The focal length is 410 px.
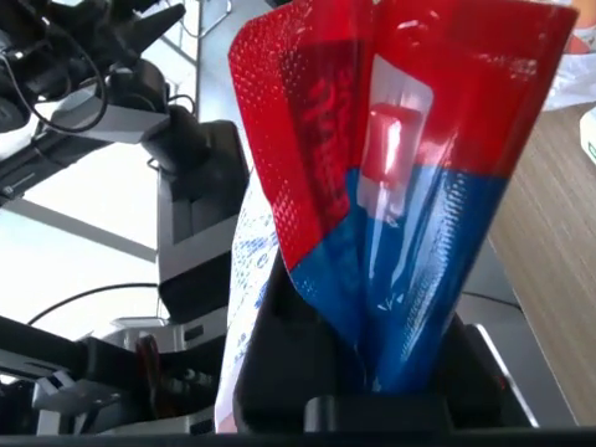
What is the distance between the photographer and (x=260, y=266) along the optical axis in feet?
0.407

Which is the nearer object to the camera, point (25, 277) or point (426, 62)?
point (426, 62)

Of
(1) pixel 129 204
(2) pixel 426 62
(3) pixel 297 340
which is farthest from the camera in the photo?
(1) pixel 129 204

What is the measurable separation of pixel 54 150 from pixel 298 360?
548 millimetres

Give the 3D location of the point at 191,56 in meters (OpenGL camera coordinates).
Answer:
(-0.771, 1.217, -2.958)

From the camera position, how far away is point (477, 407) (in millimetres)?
67

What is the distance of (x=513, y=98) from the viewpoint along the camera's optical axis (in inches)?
1.96

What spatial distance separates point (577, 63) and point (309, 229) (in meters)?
0.417

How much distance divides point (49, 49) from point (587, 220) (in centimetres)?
56.8

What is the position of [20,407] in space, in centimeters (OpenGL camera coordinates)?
(-29.5, -19.6, -43.1)

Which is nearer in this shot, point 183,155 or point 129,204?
point 183,155

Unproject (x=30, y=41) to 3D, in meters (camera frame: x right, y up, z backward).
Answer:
(-0.270, 0.184, -0.409)

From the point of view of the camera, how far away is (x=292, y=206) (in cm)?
6.7

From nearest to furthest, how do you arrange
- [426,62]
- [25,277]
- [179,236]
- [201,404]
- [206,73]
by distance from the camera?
[426,62] < [201,404] < [179,236] < [25,277] < [206,73]

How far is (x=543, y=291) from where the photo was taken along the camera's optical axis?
38.9 cm

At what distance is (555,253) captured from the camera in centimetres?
39.2

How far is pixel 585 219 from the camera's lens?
38.6cm

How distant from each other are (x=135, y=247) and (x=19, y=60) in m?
1.516

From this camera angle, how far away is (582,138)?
15.34 inches

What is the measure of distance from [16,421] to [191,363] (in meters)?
0.189

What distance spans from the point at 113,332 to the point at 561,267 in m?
0.467

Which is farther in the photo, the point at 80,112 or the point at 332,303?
the point at 80,112

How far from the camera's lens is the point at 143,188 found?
2.003 meters
